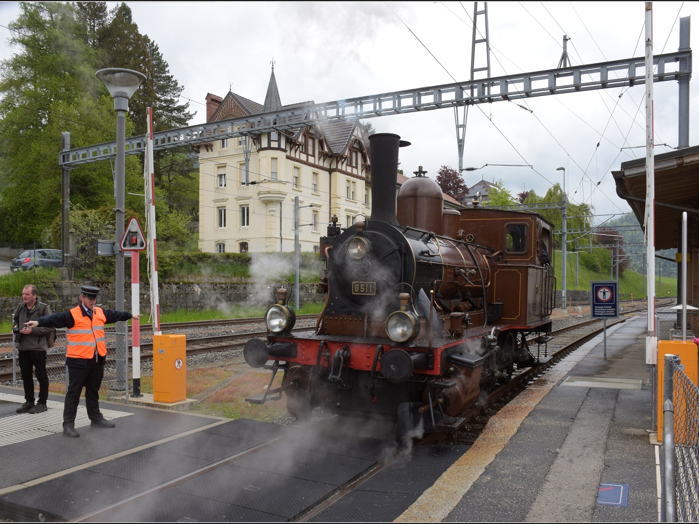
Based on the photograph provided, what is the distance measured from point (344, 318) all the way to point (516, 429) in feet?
8.03

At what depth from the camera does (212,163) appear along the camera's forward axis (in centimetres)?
3415

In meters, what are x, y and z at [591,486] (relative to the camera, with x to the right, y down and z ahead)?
(2.08, 1.93, 4.44)

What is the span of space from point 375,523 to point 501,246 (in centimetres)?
646

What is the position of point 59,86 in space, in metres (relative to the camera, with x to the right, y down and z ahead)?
(-14.28, -8.64, 25.63)

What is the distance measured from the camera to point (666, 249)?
2199cm

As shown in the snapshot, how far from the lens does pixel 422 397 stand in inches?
231

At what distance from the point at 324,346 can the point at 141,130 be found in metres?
35.7

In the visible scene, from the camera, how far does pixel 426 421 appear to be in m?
5.78

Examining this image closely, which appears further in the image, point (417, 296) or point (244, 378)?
point (244, 378)

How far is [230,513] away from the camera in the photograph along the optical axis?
3.99 meters

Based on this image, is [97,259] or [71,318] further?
[97,259]

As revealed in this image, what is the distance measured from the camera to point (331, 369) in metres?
5.79

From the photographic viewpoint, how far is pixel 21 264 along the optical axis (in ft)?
82.2

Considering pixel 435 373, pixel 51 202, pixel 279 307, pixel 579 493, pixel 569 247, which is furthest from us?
pixel 569 247

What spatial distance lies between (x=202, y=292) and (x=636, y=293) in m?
59.8

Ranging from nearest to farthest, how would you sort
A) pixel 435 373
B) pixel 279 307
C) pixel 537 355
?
pixel 435 373, pixel 279 307, pixel 537 355

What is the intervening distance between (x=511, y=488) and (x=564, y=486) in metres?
0.47

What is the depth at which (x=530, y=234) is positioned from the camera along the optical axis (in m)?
9.12

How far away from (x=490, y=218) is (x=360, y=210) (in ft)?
78.4

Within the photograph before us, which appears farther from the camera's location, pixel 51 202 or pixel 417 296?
pixel 51 202

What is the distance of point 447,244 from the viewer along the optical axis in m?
7.47

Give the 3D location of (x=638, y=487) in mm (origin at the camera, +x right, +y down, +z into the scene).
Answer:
(2467, 1926, 4413)
